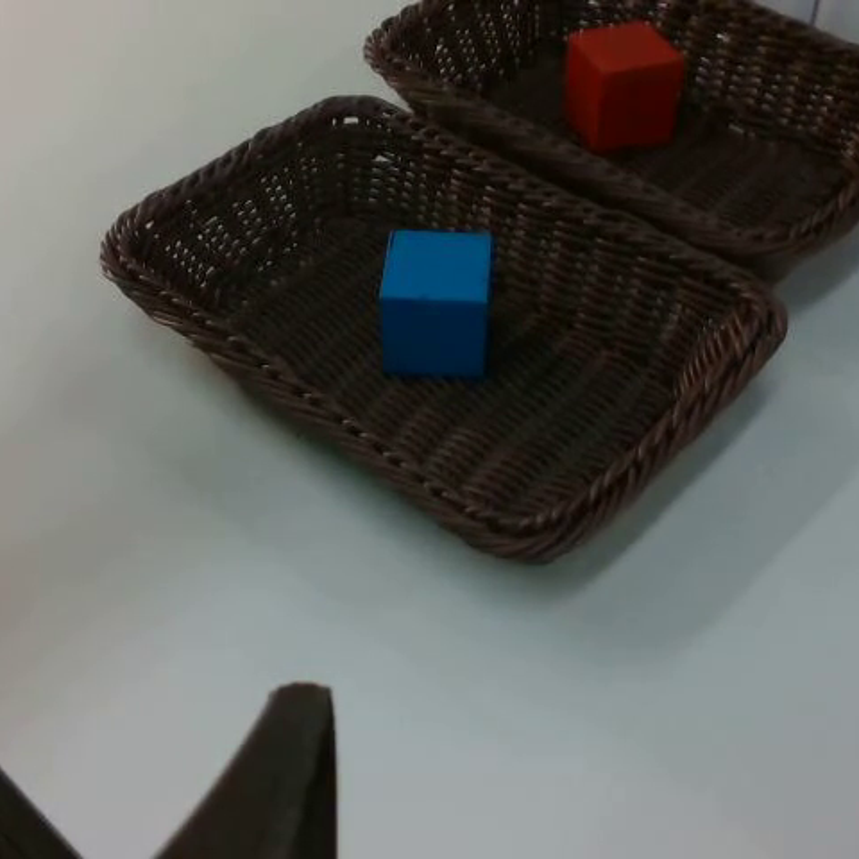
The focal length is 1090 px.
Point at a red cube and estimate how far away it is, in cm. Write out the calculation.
Position in the image: (623, 83)
Edge pixels: (566, 87), (682, 87)
Span in pixels = 682 − 566 = 116 px
Real span ≈ 6.6 cm
Distance = focal length × real span ÷ span in pixels = 1090 × 6.6 ÷ 116 = 62.0 cm
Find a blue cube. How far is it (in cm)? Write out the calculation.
Position in the image: (435, 301)
Edge pixels: (430, 376), (438, 231)
Span in pixels = √((438 − 430)² + (376 − 231)²) = 145 px
Real span ≈ 7.0 cm
Distance = focal length × real span ÷ span in pixels = 1090 × 7.0 ÷ 145 = 52.6 cm
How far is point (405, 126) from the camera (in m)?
0.592
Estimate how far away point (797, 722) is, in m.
0.422
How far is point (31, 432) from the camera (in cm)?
54.1
